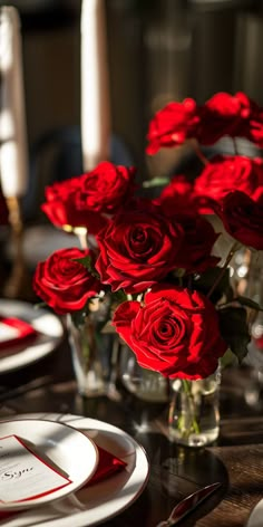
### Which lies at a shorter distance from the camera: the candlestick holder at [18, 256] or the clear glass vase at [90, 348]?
The clear glass vase.

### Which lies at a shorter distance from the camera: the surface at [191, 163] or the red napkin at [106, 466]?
The red napkin at [106, 466].

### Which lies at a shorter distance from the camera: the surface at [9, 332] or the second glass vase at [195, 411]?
The second glass vase at [195, 411].

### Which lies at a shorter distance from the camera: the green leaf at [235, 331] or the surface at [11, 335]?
The green leaf at [235, 331].

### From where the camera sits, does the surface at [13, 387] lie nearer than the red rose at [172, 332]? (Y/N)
N.

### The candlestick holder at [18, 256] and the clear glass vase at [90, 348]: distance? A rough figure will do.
Approx. 0.32 metres.

